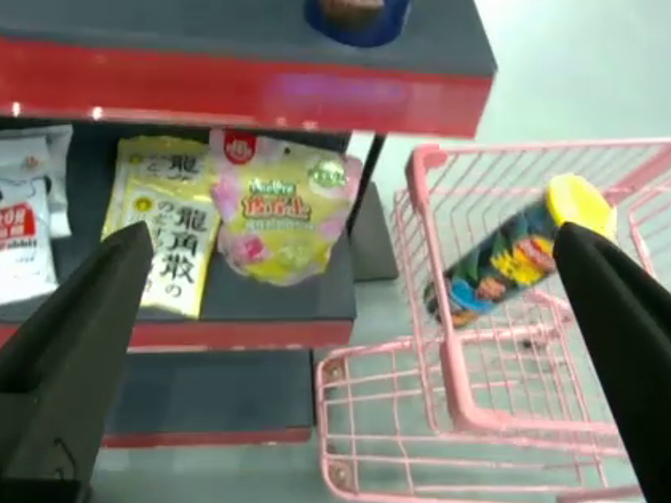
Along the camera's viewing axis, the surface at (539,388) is 48.8 in out.
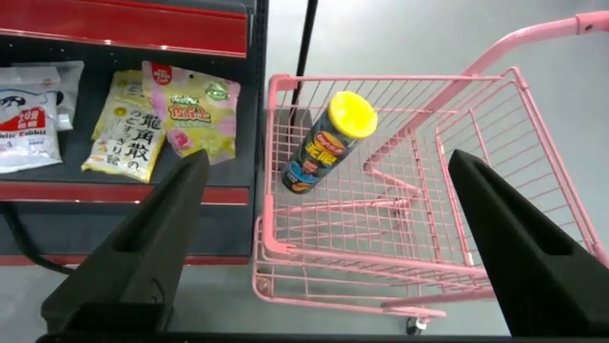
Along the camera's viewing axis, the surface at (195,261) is 39.2 in out.
